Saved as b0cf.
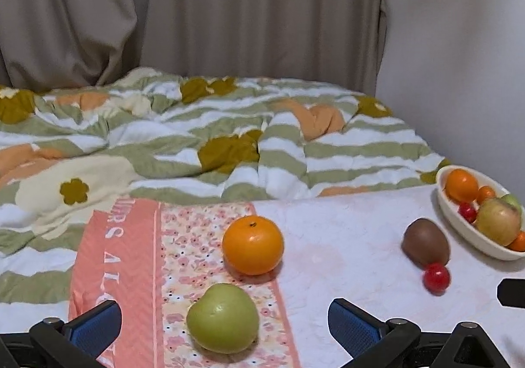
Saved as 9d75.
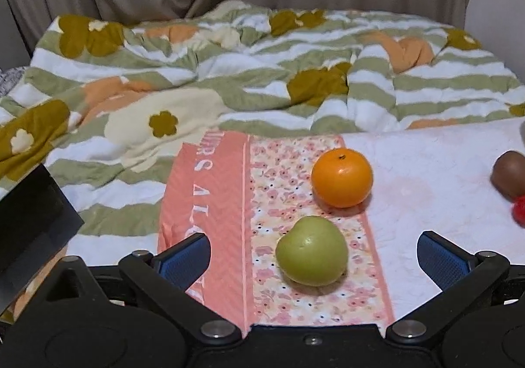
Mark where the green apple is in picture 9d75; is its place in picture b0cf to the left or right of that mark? left
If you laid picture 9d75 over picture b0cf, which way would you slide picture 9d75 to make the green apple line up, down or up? down
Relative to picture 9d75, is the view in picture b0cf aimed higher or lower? higher
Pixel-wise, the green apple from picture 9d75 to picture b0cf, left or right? left
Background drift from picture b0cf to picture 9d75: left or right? right
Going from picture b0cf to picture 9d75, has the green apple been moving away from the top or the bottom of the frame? the bottom
